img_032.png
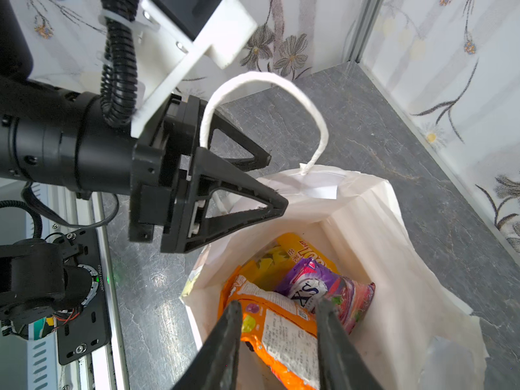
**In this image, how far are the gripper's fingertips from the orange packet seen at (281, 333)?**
Approx. 105 mm.

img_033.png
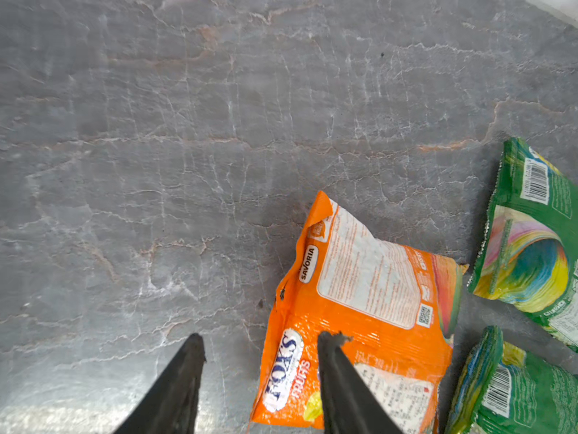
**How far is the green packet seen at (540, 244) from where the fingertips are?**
Approx. 236 mm.

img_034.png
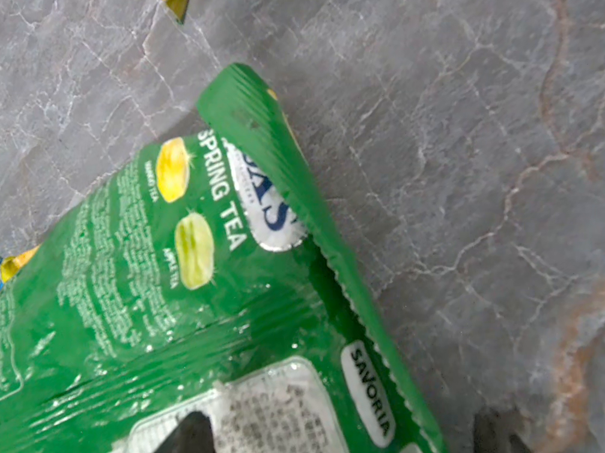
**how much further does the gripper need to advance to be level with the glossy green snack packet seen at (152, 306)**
Approx. 23 mm.

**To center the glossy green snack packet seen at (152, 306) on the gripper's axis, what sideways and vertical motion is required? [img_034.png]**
Left by 48 mm and up by 16 mm.

